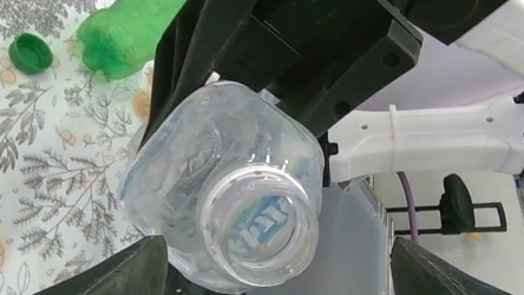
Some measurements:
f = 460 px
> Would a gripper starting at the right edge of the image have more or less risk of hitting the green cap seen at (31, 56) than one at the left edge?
less
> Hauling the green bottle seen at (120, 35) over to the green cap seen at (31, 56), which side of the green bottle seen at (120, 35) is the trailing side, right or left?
right
